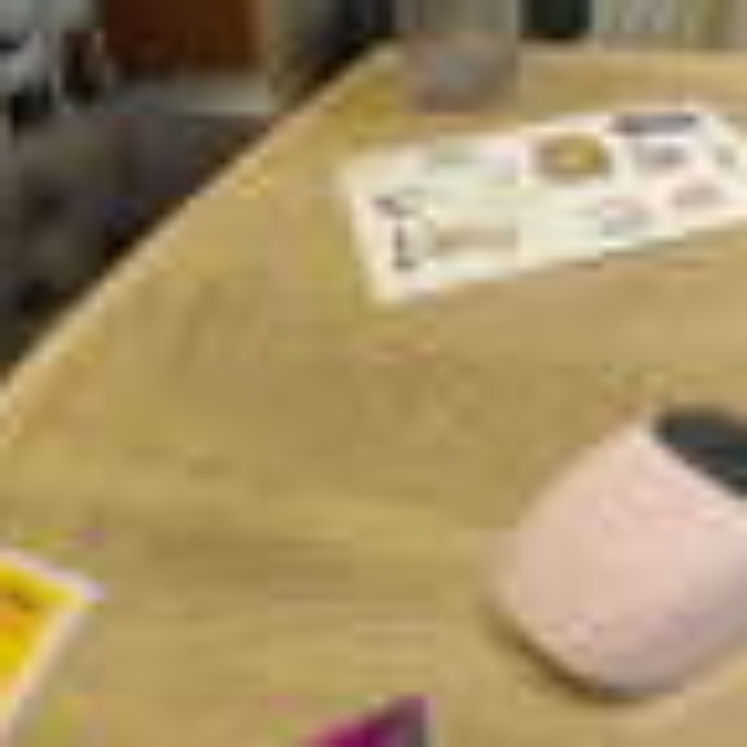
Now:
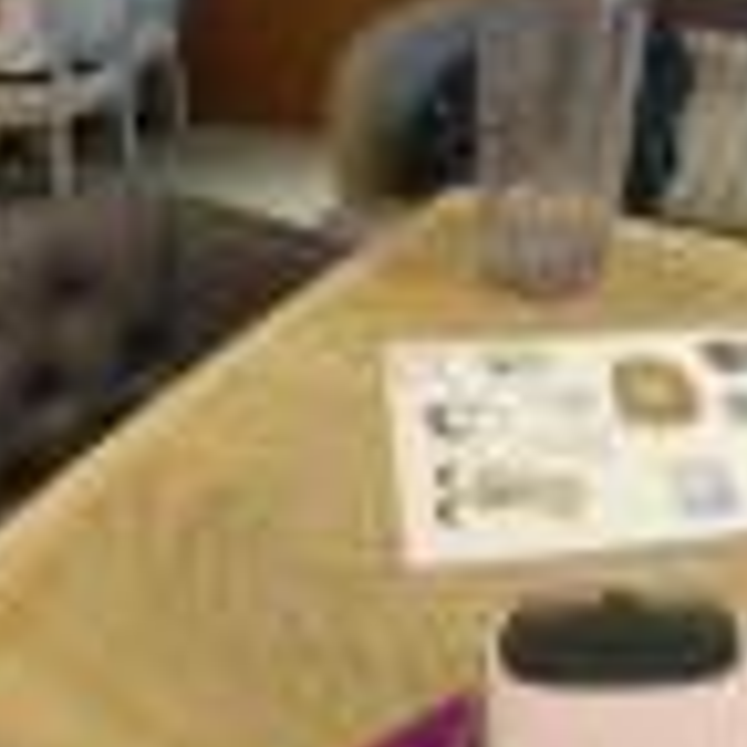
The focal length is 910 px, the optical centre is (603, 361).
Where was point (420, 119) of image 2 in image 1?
[340, 18]
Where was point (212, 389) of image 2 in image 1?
[191, 223]
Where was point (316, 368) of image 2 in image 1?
[280, 189]
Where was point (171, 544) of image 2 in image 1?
[175, 331]
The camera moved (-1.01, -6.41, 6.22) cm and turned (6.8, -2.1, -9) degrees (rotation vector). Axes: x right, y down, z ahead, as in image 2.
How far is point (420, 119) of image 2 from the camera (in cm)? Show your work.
In image 1: (340, 18)
Lens distortion: too large to triangulate
Depth ≈ 126.4 cm
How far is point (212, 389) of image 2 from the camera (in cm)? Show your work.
In image 1: (191, 223)
Lens distortion: too large to triangulate
Depth ≈ 39.3 cm
